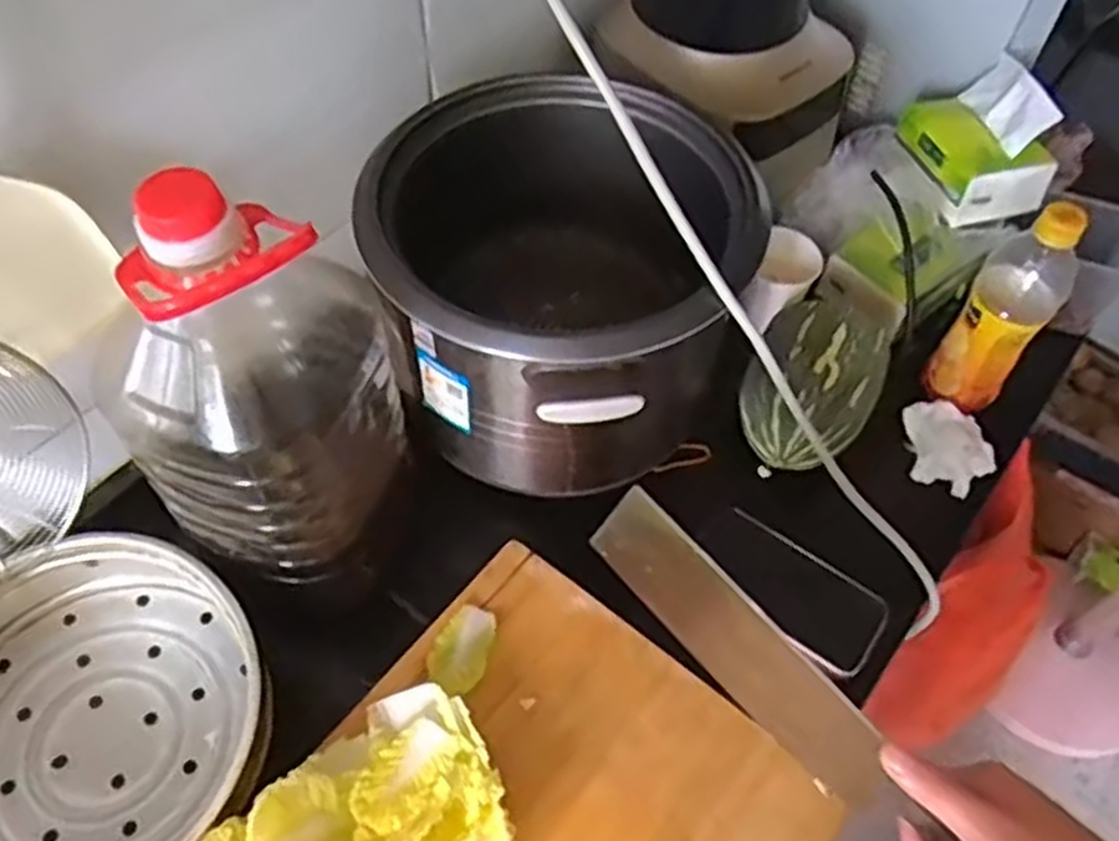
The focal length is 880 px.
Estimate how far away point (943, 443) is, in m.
0.727
